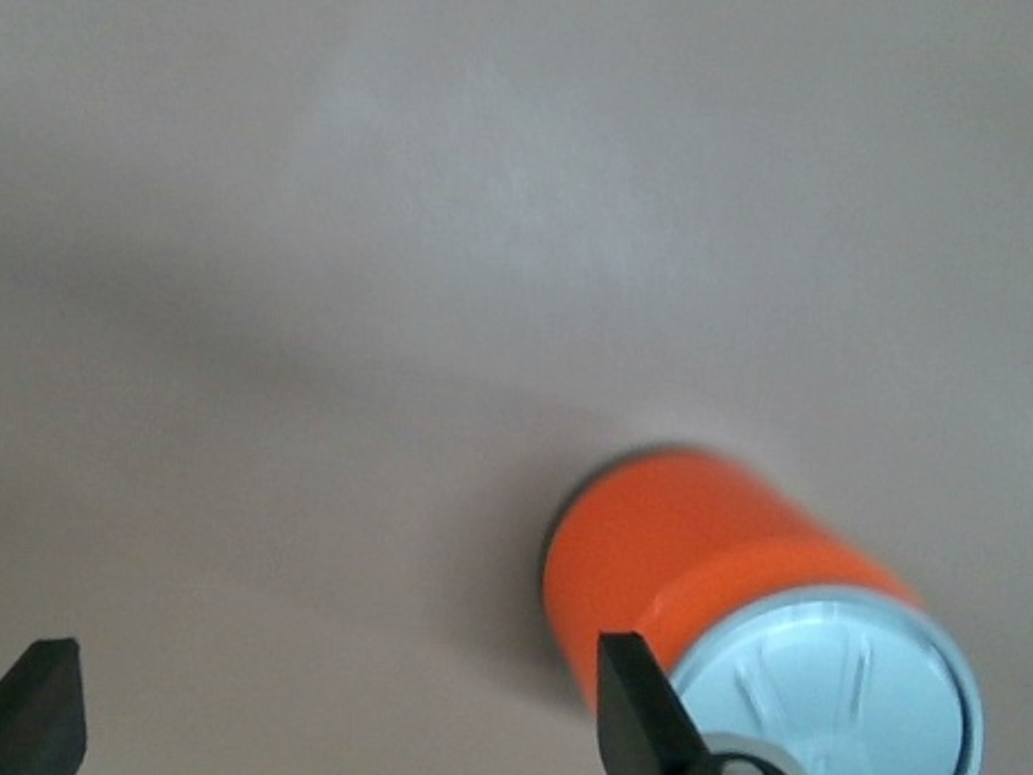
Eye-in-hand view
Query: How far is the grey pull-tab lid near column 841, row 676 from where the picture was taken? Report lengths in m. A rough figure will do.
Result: 0.41 metres
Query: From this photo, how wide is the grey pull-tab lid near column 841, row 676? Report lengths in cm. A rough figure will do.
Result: 9 centimetres
